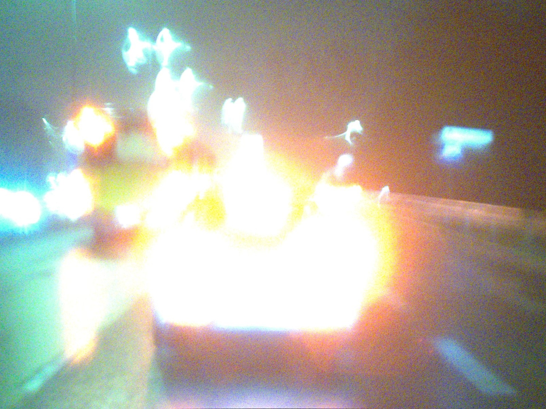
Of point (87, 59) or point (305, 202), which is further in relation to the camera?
point (87, 59)

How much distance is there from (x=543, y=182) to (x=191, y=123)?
649 inches

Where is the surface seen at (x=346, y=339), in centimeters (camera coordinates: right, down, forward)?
(57, 103, 903)

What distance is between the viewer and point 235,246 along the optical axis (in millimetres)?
9030

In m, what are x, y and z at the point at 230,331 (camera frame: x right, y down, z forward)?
(-0.33, 0.98, 9.02)

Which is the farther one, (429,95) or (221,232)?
(429,95)

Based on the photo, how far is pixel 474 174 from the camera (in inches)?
1562

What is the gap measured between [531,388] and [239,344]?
2.23m

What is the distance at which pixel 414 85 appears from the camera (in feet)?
130

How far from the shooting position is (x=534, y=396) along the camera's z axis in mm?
8462

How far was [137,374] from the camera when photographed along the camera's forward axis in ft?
30.7

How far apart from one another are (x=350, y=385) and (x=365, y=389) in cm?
12

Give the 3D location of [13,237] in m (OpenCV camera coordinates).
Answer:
(-6.17, 0.78, 27.83)

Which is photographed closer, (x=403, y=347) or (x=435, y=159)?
(x=403, y=347)

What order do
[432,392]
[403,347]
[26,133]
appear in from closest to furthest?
[432,392]
[403,347]
[26,133]

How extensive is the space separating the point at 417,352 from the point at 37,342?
11.6 feet

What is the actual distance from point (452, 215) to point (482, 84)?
4.55m

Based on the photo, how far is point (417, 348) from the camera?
10.9 metres

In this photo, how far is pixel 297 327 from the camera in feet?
29.3

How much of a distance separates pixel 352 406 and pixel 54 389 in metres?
2.18

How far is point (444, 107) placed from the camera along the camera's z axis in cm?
3958

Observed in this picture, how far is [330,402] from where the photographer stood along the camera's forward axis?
829 centimetres

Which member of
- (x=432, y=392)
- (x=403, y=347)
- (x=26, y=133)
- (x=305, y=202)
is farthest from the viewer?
(x=26, y=133)
